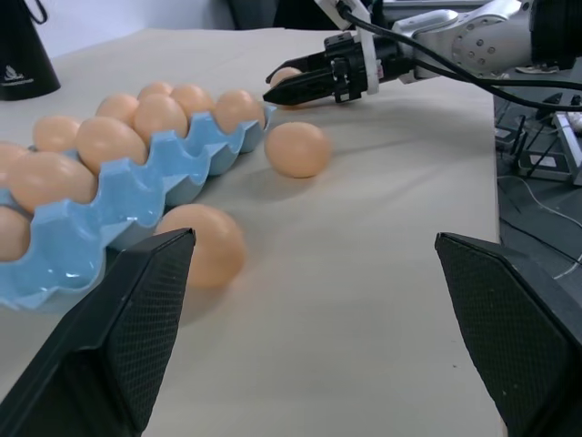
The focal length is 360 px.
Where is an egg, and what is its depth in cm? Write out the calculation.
Location: (219, 255)
Edge pixels: (183, 206), (230, 283)
Size in the image = sqrt((230 - 183)^2 + (283 - 206)^2) = 90 px
Actual size ≈ 4.7 cm
Distance = focal length * actual size / size in the image = 360 * 4.7 / 90 = 18.8 cm
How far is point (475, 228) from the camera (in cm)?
21.4
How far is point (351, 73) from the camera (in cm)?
34.6
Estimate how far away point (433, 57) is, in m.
0.323
